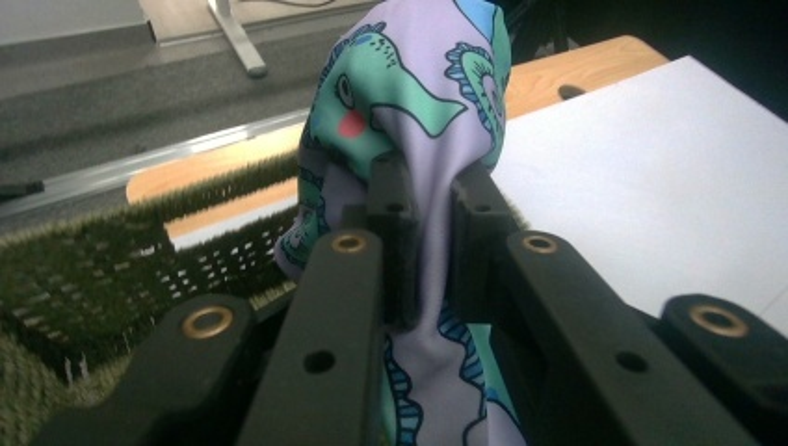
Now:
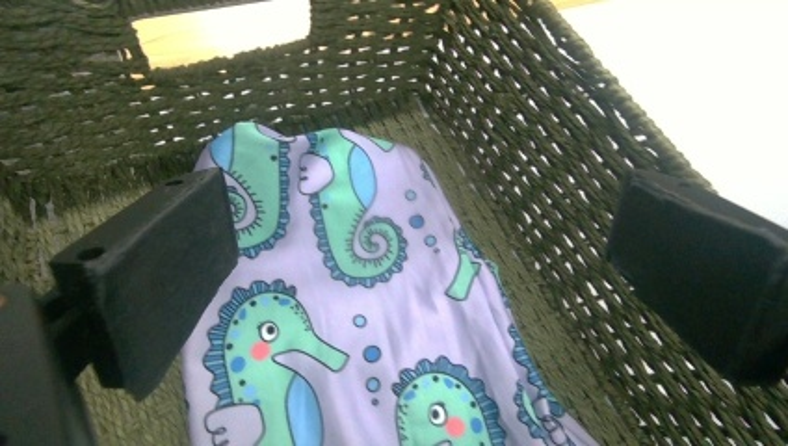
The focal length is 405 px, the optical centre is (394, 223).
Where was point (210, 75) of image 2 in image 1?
[221, 242]
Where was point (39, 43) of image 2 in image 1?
[95, 254]
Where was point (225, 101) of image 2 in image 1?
[232, 255]
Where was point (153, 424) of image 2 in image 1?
out of view
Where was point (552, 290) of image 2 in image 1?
hidden
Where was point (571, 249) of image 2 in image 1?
hidden
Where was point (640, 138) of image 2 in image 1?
hidden
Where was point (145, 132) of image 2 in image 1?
[165, 290]
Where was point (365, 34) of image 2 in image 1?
hidden
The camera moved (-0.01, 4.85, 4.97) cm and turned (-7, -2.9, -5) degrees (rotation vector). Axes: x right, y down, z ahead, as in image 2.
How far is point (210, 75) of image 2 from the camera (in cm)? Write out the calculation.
Match in image 1: (221, 242)
Lens distortion: small
Without the rotation = (221, 242) rotated by (7, 2.9, 5) degrees = (245, 179)
Parallax in y = 179 - 75 = 104 px
Pixels from centre = 179 - 223 = -44 px
Depth = (focal length * move down - pixels from centre * move ahead) / parallax = (405 * 4.85 - (-44) * 4.97) / 104 = (1964.25 - (-218.68)) / 104 = 2182.93 / 104 = 21.0 cm
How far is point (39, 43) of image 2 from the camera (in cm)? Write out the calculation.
Match in image 1: (95, 254)
Lens distortion: small
Without the rotation = (95, 254) rotated by (7, 2.9, 5) degrees = (126, 180)
Parallax in y = 180 - 43 = 137 px
Pixels from centre = 180 - 223 = -43 px
Depth = (focal length * move down - pixels from centre * move ahead) / parallax = (405 * 4.85 - (-43) * 4.97) / 137 = (1964.25 - (-213.71)) / 137 = 2177.96 / 137 = 15.9 cm
